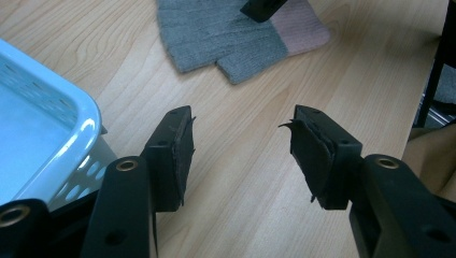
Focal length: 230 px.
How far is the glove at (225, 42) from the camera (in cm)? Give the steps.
True span ~ 16.6 cm
Edge pixels: (162, 42), (326, 42)
Apparent span = 326 - 162 = 164 px
Depth = focal length * true span / apparent span = 230 * 16.6 / 164 = 23.3 cm
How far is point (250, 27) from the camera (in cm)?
22.7
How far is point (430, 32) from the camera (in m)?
0.286
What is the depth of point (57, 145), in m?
0.163
